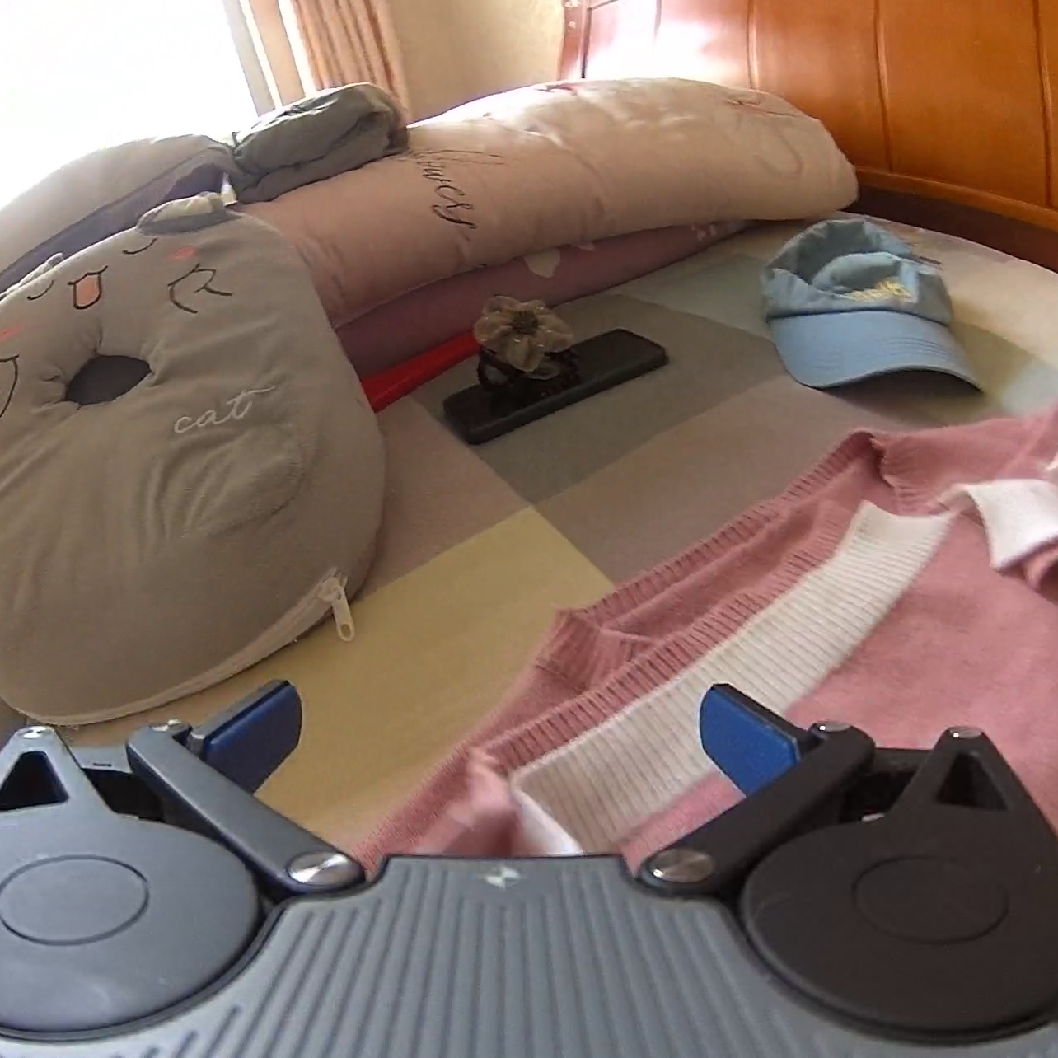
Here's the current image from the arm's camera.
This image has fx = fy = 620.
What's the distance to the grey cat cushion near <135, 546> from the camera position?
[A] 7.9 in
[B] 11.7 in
[B] 11.7 in
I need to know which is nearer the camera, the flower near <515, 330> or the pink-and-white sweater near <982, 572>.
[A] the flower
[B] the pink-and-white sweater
[B] the pink-and-white sweater
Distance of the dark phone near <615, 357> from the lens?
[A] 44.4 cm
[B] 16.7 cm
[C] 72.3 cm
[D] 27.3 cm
[A] 44.4 cm
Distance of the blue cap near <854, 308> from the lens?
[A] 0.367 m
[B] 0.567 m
[A] 0.367 m
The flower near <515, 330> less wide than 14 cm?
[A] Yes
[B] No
[A] Yes
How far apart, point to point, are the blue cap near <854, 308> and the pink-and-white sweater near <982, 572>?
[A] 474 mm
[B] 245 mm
[B] 245 mm
